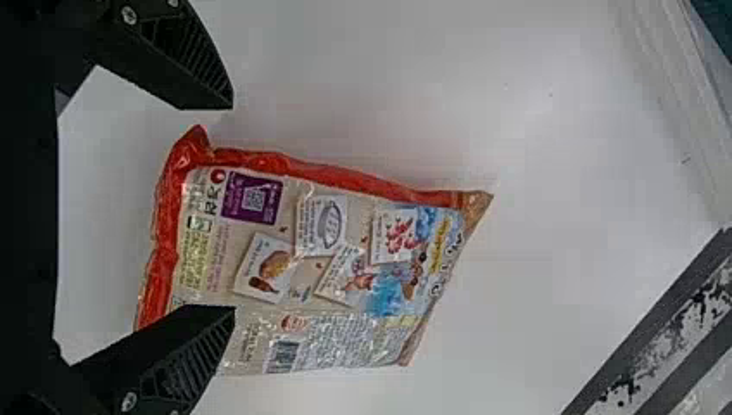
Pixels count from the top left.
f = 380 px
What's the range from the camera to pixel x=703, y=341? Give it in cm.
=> 212 centimetres
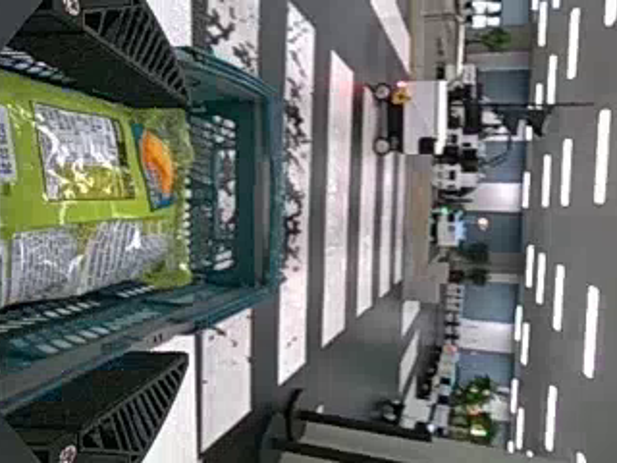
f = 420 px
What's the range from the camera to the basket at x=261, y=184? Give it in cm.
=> 40 centimetres
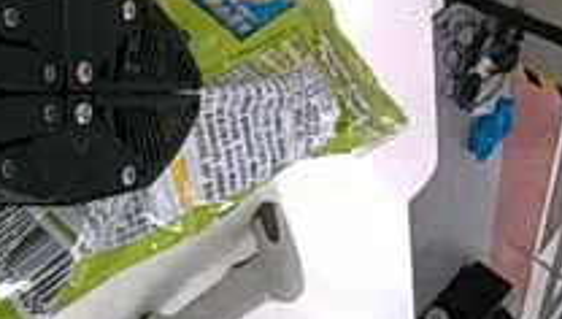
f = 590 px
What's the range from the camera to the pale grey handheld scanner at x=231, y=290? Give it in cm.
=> 55 centimetres
